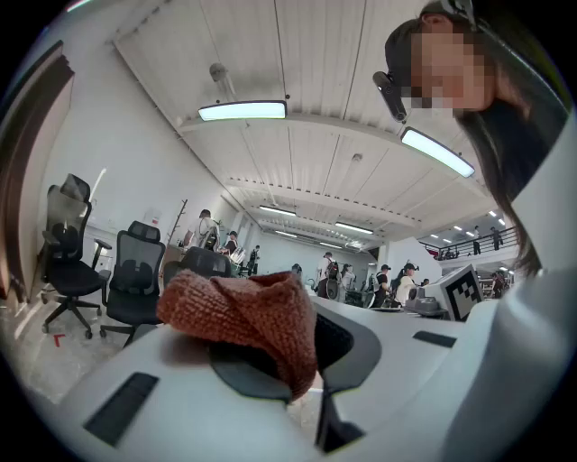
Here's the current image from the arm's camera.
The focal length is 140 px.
Input: Estimate the camera's range to point column 304, row 135. In meters, please.
Output: About 1.83 m.
Input: From this vantage point, how far off is point column 388, row 175 (meters)?
Output: About 2.02 m.
Input: what is distance between point column 304, row 135 and point column 368, row 170
In meters, please.
Output: About 1.25 m.
Input: How far is it from point column 318, row 162 over to point column 316, row 250 (meters)?
Output: About 3.48 m.
Input: what is distance of point column 265, row 183 to the camera
In meters, please.
Output: About 3.46 m.
Input: For the log: distance between point column 388, row 175 and point column 265, row 183 (meters)?
Output: About 2.79 m.
Input: 6.7 m: is point column 317, row 207 farther than that from the camera? Return a boolean.
Output: False
Input: Who's closer to the camera, point column 318, row 162 or point column 316, row 250?
Output: Point column 318, row 162.
